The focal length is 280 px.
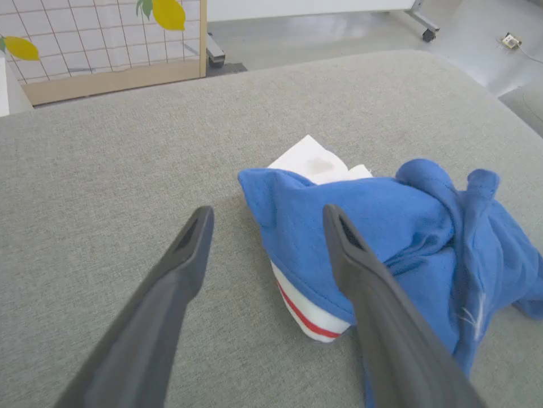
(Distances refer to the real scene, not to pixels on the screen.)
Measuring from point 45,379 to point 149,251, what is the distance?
0.086 m

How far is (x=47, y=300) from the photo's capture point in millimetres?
155

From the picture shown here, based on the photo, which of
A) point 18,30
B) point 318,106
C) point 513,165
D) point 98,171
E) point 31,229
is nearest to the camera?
point 31,229

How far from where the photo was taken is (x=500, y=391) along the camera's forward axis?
0.661 ft

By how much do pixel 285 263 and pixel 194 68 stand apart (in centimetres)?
80.2

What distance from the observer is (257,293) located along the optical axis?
0.620ft

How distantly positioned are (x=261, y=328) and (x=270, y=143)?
0.544ft

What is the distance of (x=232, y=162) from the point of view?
24.3cm

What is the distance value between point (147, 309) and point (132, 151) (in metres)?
0.199

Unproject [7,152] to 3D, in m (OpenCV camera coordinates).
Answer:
(-0.211, -0.041, 0.201)

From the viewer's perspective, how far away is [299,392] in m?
0.167

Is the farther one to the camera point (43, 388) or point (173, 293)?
point (43, 388)

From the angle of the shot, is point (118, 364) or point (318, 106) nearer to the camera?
point (118, 364)

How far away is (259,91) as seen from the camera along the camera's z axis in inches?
12.48

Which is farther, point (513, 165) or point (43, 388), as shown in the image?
point (513, 165)

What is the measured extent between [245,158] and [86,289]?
15.6 centimetres

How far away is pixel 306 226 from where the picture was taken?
0.522ft

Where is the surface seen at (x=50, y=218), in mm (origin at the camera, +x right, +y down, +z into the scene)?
(-153, 10, 180)

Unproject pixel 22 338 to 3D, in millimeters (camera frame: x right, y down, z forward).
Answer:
(-138, 75, 143)

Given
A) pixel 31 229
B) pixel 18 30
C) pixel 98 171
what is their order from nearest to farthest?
pixel 31 229 < pixel 98 171 < pixel 18 30

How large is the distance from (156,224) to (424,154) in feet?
0.974

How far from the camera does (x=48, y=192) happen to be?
190 mm

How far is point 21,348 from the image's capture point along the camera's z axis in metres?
0.140
